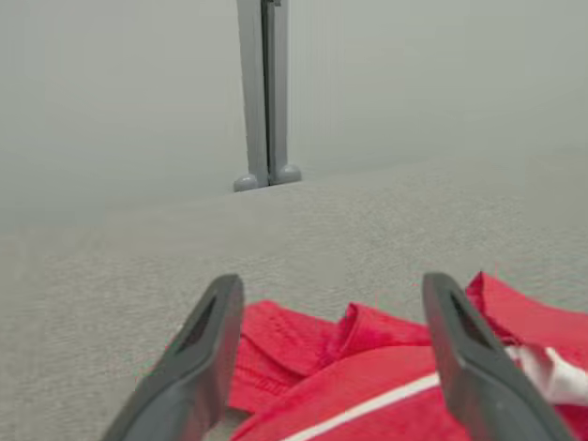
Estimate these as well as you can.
the spot at [254, 211] camera range: 386 mm
farther from lens, the spot at [122, 279] or the spot at [531, 220]: The spot at [531, 220]
farther from viewpoint the spot at [14, 185] vs the spot at [29, 439]: The spot at [14, 185]
